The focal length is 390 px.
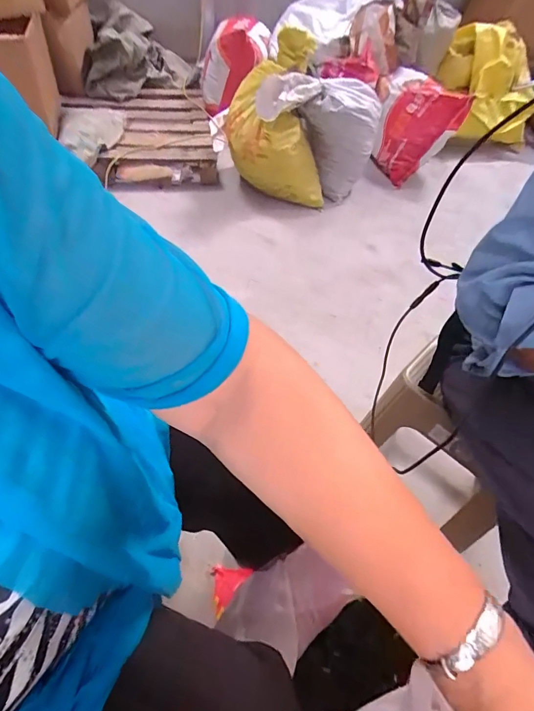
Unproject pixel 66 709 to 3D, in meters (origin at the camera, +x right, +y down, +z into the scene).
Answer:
(-0.132, 0.234, 0.258)

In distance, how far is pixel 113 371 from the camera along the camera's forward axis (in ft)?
0.65

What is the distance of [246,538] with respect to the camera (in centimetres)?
62.3

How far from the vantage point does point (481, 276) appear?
1.314 feet

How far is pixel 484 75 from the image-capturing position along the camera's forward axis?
1915mm

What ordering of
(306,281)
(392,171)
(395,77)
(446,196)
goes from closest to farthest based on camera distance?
(306,281) < (395,77) < (392,171) < (446,196)

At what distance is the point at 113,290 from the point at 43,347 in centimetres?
4.0

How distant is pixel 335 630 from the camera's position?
686 millimetres

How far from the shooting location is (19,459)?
18.2 centimetres

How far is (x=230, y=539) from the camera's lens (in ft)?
2.05

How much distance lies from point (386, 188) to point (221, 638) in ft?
6.79

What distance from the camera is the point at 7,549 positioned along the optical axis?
18.2cm

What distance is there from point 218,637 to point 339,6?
273.8cm

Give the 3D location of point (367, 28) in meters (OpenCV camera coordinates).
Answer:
(0.445, -1.443, 1.724)

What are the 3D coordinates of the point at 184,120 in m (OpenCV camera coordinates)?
(-0.411, -1.172, 1.952)

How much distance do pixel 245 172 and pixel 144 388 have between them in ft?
5.74

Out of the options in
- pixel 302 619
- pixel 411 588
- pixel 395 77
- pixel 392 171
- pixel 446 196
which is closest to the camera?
pixel 411 588

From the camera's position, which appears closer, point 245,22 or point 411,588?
point 411,588

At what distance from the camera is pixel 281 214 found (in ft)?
5.78

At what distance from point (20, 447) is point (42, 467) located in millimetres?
18

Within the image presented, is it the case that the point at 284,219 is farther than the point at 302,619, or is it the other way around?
the point at 284,219

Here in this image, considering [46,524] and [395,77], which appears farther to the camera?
[395,77]

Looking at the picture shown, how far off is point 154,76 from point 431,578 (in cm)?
247.0
